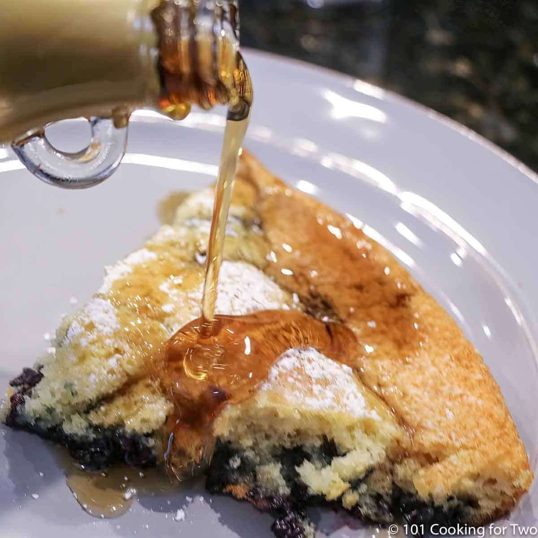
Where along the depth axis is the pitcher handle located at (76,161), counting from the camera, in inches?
8.9in

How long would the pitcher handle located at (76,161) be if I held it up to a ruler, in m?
0.026m

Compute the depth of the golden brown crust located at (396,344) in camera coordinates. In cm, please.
26.6cm

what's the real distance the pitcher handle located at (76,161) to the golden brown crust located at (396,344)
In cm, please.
10.7cm

